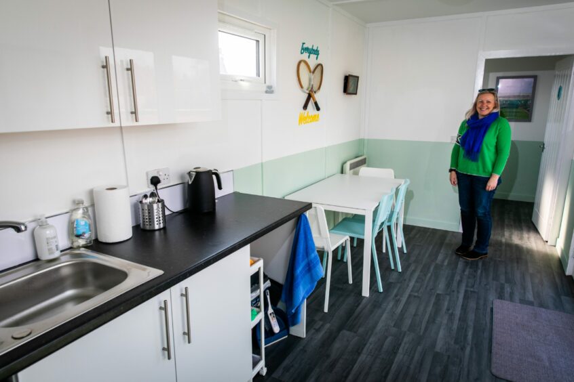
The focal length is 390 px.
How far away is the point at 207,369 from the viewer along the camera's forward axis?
5.26 feet

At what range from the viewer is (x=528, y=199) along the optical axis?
5703mm

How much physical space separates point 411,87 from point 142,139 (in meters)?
3.45

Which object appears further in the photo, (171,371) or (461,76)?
(461,76)

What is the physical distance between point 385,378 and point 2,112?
2.07 m

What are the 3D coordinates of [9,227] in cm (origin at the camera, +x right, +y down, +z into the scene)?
(-88, 12, 124)

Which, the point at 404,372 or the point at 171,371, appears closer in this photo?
the point at 171,371

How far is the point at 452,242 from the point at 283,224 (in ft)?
8.61

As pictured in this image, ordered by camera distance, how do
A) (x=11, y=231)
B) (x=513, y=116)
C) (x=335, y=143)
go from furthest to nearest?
(x=513, y=116)
(x=335, y=143)
(x=11, y=231)

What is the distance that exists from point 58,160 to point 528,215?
5.40 metres

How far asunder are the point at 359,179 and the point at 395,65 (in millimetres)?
1560

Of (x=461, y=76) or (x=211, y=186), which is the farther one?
(x=461, y=76)

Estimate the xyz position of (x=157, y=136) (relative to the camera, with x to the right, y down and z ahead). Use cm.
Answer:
(-66, -28, 198)

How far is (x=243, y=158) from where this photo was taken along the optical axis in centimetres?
267

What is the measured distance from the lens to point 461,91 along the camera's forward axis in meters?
4.19

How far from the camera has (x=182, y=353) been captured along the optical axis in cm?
146

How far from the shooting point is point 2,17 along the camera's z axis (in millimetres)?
1066

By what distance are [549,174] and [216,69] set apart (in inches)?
155

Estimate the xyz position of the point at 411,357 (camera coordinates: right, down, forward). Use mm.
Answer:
(721, 969, 2254)

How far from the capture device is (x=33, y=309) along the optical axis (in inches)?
53.4

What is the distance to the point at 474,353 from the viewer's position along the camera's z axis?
2.29 meters

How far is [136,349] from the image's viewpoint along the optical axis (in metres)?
1.26

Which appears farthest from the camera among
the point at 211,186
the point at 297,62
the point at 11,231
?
the point at 297,62
